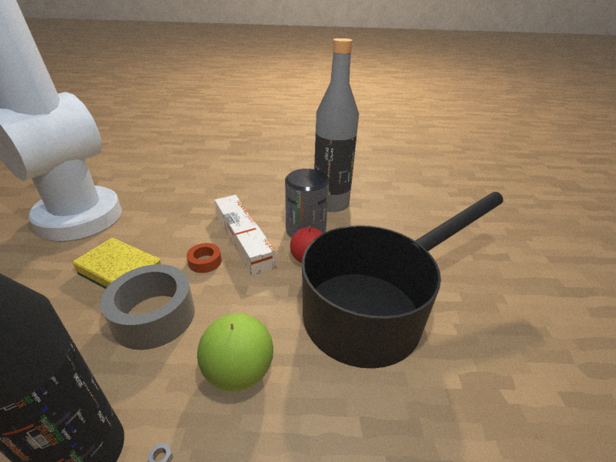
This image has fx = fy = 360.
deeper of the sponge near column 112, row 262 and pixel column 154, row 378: The sponge near column 112, row 262.
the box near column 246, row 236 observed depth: 22.8 inches.
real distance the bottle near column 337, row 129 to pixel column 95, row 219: 17.6 inches.
